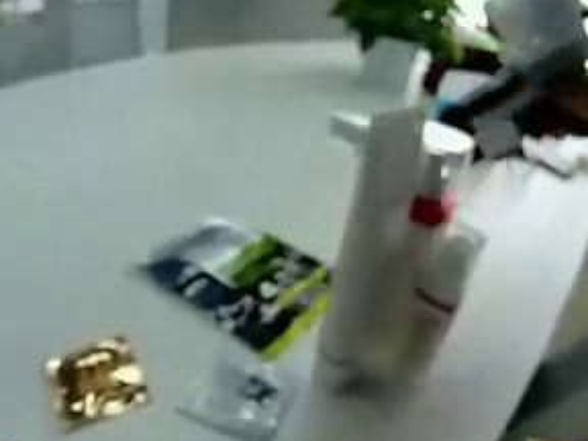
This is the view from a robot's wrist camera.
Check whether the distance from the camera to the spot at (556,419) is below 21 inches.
yes
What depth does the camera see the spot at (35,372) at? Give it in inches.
9.8 inches
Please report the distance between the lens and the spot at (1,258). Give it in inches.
13.5 inches
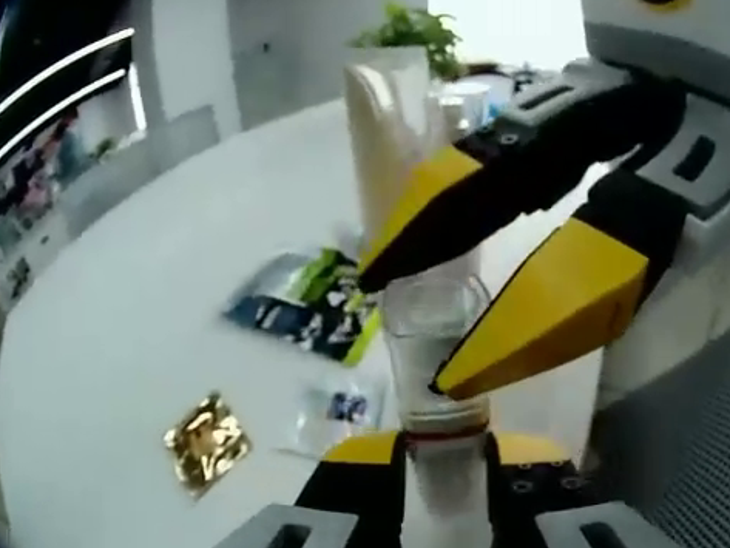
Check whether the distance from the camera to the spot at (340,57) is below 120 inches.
yes
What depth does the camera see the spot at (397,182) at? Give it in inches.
4.6 inches
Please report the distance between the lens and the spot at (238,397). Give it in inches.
8.5 inches
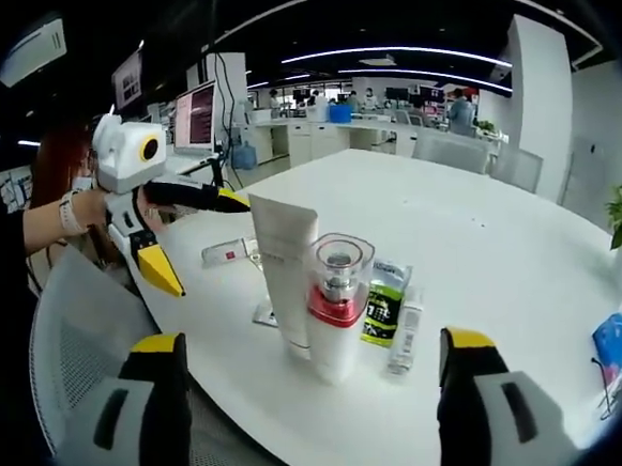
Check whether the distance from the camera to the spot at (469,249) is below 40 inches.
yes
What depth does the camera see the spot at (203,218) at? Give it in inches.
21.7 inches
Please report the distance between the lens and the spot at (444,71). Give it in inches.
146.5 inches
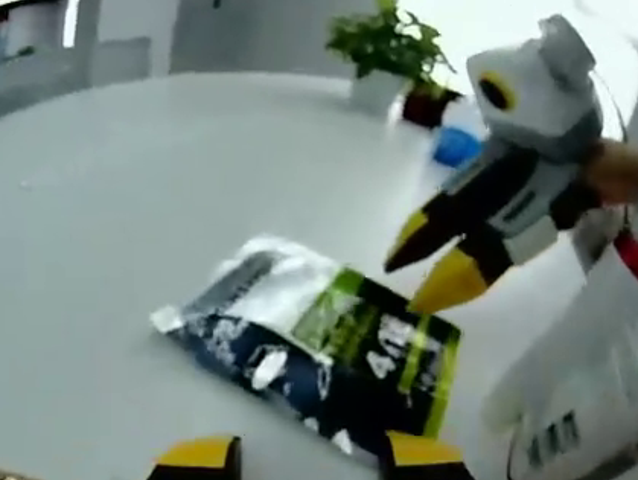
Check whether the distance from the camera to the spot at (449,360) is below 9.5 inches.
yes
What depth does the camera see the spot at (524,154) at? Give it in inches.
6.6 inches
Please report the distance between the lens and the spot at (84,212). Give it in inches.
8.5 inches
